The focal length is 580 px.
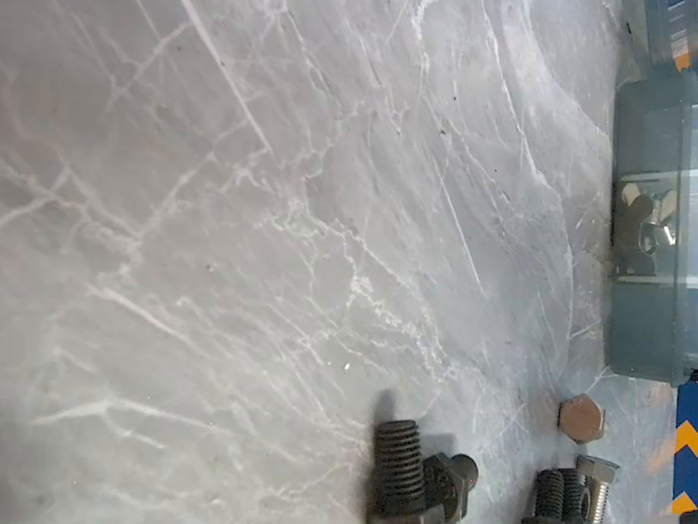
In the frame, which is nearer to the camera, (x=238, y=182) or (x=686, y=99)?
(x=238, y=182)

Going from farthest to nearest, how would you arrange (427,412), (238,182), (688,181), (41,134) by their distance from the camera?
(688,181)
(427,412)
(238,182)
(41,134)

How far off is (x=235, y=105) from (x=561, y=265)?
22.6 centimetres

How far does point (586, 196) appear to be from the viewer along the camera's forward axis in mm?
343

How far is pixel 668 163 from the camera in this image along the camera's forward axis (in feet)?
1.172

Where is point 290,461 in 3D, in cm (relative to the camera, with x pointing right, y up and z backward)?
(-1.5, -5.1, -16.1)

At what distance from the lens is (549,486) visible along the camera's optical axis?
286 millimetres

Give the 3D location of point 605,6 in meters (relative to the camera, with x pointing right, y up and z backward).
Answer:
(0.170, 0.157, -0.364)

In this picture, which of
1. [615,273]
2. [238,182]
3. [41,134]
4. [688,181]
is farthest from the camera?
[615,273]

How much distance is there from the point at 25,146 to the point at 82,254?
0.020 m

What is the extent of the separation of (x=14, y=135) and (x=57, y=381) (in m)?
0.042

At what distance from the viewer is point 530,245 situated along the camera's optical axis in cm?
27.9

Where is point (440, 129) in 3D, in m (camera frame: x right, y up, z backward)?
(0.035, 0.046, -0.216)

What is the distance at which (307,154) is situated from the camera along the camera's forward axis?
0.164 meters

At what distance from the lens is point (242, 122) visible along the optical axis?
147mm

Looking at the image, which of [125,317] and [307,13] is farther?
[307,13]

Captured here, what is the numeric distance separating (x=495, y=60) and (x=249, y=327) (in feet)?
0.538

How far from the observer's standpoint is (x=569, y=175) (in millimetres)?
319

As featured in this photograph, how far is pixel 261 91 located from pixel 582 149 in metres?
0.245

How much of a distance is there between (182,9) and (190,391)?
0.079m

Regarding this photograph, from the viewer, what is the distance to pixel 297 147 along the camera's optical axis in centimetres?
16.1

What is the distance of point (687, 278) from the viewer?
1.149ft

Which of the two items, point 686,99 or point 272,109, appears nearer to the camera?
point 272,109
